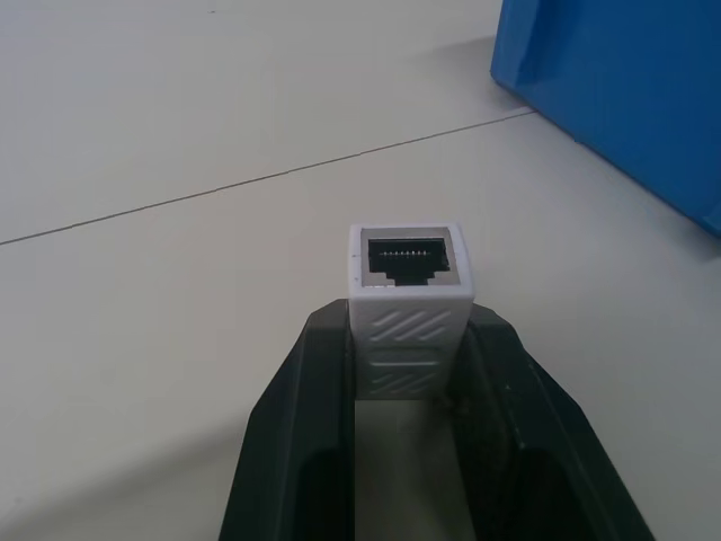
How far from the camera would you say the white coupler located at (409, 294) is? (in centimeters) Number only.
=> 7.1
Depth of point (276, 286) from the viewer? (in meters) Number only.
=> 0.119
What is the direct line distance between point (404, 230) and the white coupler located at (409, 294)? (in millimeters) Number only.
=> 14
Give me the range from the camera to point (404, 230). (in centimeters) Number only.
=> 7.9
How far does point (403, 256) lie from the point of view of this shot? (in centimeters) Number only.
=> 7.7
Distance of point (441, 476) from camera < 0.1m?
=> Yes.
